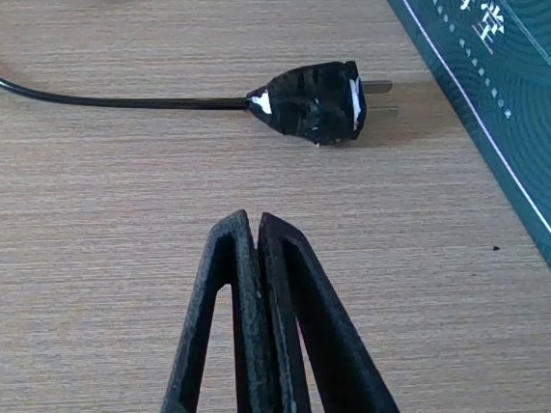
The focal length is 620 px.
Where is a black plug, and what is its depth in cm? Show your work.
Pixel: (309, 104)
Opposite edges: (253, 114), (363, 98)
Span in pixels = √((363 − 253)² + (114 − 98)²) = 111 px
Real span ≈ 4.7 cm
Depth = focal length × real span / span in pixels = 620 × 4.7 / 111 = 26.3 cm
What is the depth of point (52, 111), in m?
0.270
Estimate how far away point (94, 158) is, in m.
0.261
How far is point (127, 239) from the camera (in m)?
0.247
